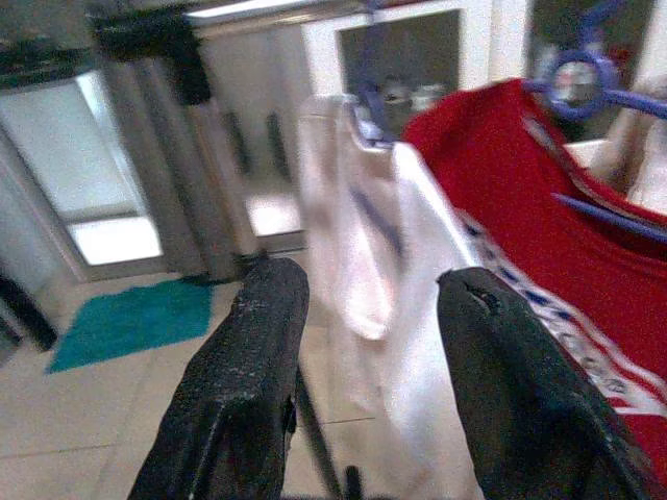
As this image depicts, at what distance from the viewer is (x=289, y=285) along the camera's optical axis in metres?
0.086

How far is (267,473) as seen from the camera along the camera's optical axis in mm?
67

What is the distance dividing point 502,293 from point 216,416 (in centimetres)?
5.6

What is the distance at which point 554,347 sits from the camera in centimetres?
7.0

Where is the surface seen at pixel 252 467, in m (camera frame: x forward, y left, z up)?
(0.064, 0.013, -0.033)

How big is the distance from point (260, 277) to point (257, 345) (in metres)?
0.022

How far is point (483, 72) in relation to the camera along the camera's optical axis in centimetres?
90.3

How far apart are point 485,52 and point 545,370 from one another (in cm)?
96.5

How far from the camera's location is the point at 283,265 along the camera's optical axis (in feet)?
0.313

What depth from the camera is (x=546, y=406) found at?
0.196 feet

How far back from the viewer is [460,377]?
0.089m

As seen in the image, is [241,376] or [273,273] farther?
[273,273]

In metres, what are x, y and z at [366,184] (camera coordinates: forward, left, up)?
(0.388, -0.025, 0.059)

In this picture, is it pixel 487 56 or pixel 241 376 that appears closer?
pixel 241 376

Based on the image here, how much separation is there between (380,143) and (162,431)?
32.7cm

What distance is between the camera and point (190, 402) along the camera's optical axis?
2.41 inches

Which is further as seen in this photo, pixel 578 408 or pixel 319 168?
pixel 319 168

